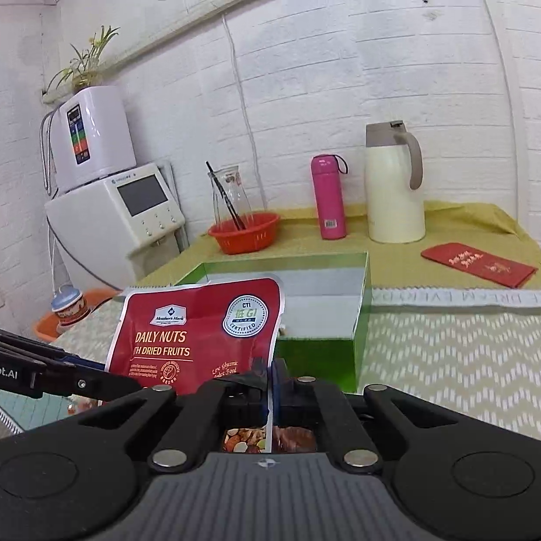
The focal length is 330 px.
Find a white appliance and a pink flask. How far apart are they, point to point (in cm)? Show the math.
White appliance: pixel (117, 223), depth ~ 81.1 cm
Pink flask: pixel (325, 170), depth ~ 69.7 cm
Difference in the image plane ~ 54.8 cm
Depth difference = 81.1 - 69.7 = 11.4 cm
Straight-line distance = sqrt(difference in the image plane**2 + depth difference**2) = sqrt(54.8**2 + 11.4**2) = 56.0 cm
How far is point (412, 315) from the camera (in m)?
0.398
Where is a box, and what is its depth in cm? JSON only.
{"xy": [325, 288], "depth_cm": 48.8}
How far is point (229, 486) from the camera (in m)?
0.047
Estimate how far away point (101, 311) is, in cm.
62.7
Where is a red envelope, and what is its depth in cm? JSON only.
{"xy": [483, 265], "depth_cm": 47.1}
